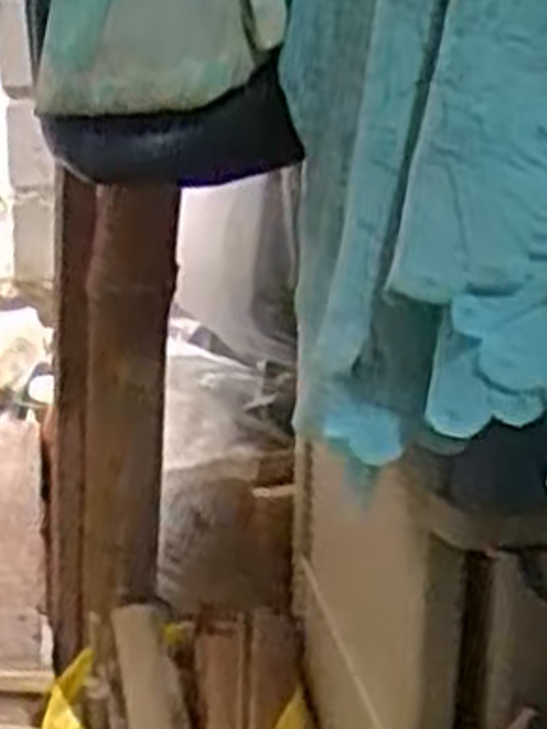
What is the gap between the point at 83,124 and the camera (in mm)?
879

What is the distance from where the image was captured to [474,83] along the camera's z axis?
0.606 meters

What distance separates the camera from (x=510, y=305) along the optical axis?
60.7cm

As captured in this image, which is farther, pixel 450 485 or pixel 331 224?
pixel 331 224

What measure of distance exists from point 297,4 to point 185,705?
0.599 meters

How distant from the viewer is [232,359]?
4.191 feet

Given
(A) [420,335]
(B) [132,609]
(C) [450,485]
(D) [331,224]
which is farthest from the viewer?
(B) [132,609]

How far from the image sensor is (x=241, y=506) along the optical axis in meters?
1.244

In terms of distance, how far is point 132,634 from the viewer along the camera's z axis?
114.6 centimetres

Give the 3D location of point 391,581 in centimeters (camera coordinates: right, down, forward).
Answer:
(8.9, 16.4, 101.2)

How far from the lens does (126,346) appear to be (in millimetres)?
1140

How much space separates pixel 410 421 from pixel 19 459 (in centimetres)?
98.9

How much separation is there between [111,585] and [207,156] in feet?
1.405

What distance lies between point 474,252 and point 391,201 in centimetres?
6.2

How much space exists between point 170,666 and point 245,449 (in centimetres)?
21.4

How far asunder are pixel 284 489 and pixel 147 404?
144 millimetres

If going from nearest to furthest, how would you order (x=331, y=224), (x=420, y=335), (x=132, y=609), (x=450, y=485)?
(x=420, y=335), (x=450, y=485), (x=331, y=224), (x=132, y=609)

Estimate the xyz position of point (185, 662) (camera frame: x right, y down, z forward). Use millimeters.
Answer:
(-78, 264, 1179)

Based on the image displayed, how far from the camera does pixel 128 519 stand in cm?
115.8

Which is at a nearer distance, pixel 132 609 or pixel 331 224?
pixel 331 224

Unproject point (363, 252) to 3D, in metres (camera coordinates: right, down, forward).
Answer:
(0.046, -0.057, 0.685)

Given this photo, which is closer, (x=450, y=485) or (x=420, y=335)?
(x=420, y=335)

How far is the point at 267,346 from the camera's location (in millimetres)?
1245
